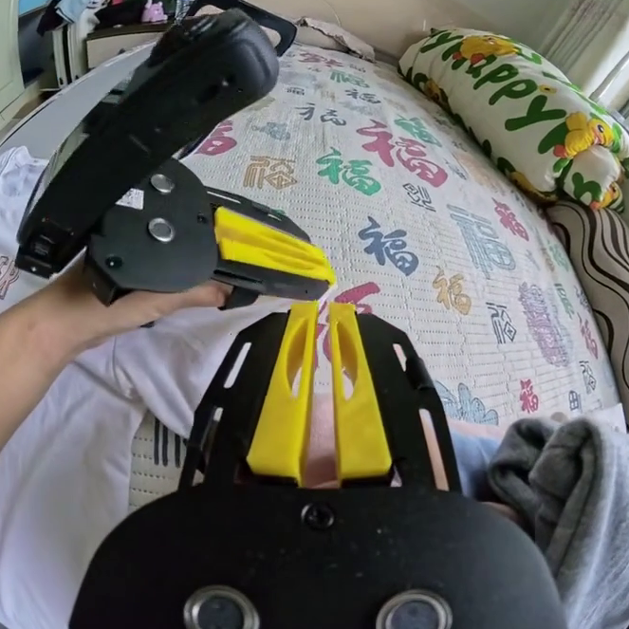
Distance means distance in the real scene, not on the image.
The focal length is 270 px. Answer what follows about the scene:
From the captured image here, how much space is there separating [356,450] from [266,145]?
0.471m

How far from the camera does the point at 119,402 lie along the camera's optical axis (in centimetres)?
17.3

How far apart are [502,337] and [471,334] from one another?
73mm

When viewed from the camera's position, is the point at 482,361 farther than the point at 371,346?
Yes

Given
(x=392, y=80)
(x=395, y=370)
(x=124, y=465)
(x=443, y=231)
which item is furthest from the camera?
(x=392, y=80)

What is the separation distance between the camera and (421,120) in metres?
0.705

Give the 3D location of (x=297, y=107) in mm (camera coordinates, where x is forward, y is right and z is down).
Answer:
(498, -42, -467)

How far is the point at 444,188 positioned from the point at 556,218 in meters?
0.634

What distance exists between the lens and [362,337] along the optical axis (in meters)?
0.096

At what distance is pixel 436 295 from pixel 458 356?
0.087 m

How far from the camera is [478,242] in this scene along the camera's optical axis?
0.439 meters

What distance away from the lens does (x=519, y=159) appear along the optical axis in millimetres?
639

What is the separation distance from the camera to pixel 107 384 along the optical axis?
171mm

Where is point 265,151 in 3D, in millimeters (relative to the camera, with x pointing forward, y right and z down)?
(387, -83, -267)

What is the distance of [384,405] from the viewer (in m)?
0.072

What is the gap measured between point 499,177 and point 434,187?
1.562 ft

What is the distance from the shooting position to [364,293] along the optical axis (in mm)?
306

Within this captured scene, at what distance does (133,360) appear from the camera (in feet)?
0.609

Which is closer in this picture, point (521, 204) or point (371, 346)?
point (371, 346)

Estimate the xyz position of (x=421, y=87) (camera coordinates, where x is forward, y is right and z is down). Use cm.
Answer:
(93.6, 50.5, -108.2)

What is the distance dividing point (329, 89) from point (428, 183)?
462mm

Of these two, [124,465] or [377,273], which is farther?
[377,273]

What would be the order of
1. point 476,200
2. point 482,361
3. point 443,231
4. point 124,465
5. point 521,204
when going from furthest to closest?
point 521,204
point 476,200
point 443,231
point 482,361
point 124,465
